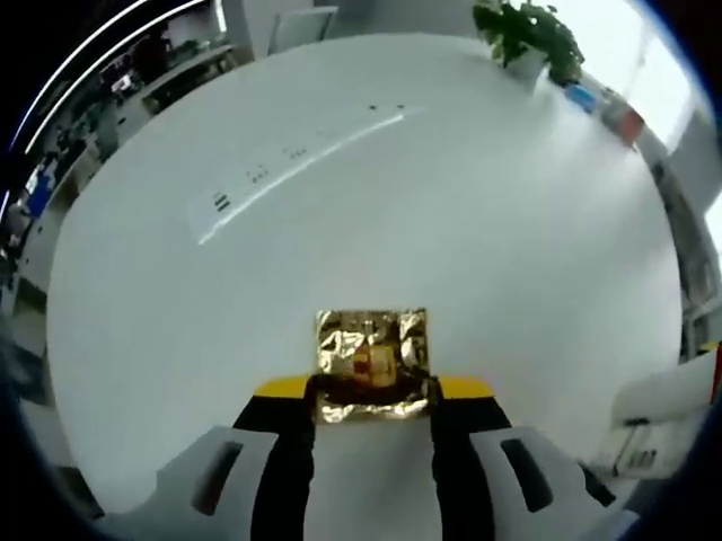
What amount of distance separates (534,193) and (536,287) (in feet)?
0.356

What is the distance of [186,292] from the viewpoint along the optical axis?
0.145 m

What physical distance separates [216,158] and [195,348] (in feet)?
0.682

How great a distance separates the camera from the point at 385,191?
0.183 m

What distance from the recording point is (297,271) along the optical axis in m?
0.153

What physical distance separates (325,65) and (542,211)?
0.460 metres

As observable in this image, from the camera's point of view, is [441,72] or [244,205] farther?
[441,72]

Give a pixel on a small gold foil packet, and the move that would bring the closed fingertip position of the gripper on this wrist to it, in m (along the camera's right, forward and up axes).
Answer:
(373, 363), offset (0.006, -0.005, 0.001)

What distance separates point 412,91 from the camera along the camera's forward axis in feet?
0.902

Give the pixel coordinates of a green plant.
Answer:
(528, 34)

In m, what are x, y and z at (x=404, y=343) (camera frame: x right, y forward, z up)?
(0.021, 0.125, -0.040)

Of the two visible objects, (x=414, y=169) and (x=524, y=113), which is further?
(x=524, y=113)

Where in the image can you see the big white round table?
[475, 259]

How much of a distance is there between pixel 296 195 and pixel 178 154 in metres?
0.232

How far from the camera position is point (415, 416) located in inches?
4.29

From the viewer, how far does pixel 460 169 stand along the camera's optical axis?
0.197 meters

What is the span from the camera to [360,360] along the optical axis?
0.121 meters

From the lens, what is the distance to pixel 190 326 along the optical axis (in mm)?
134

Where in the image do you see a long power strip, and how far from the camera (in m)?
(295, 152), 0.207 m

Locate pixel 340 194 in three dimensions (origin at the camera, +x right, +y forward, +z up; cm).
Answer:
(-2.1, 18.1, 5.9)

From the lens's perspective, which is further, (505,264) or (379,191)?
(379,191)
